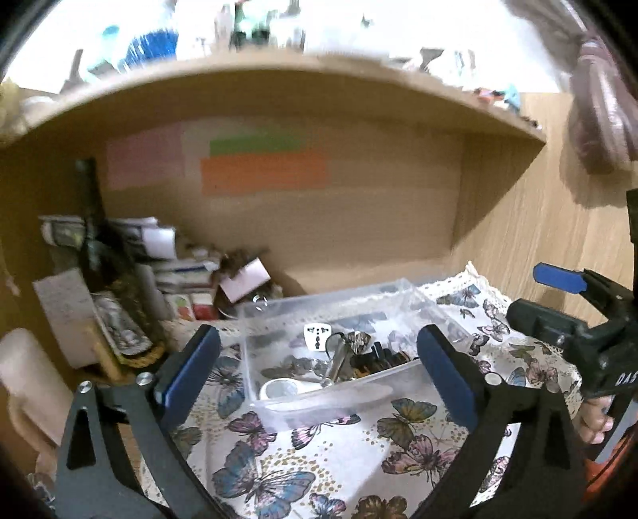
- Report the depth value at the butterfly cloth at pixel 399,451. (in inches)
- That's 7.3 in.
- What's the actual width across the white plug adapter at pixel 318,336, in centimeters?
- About 3.2 cm across.
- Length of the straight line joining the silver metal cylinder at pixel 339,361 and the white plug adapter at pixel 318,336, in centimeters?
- 4.5 cm or so.
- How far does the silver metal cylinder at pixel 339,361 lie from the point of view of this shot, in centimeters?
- That's 28.7 cm.
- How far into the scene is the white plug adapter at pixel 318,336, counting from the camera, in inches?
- It's roughly 12.3 in from the lens.
